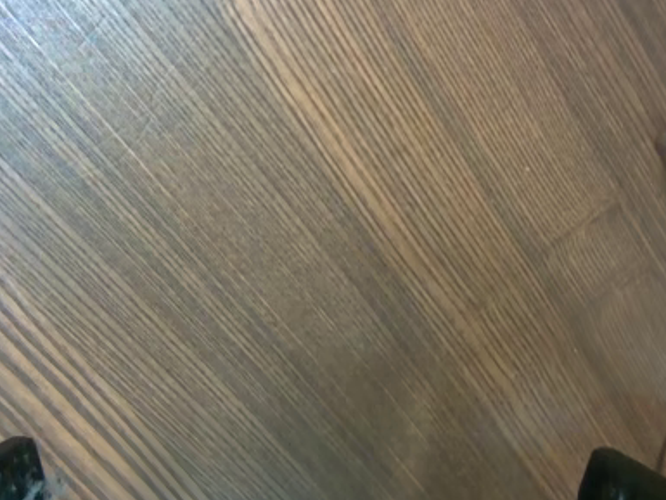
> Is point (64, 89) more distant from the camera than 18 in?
no
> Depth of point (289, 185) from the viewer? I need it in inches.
8.7 in
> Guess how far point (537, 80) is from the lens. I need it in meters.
0.241 m
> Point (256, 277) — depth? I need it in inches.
8.8 in
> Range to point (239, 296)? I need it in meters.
0.222 m
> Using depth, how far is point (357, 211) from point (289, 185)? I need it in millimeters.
29 mm
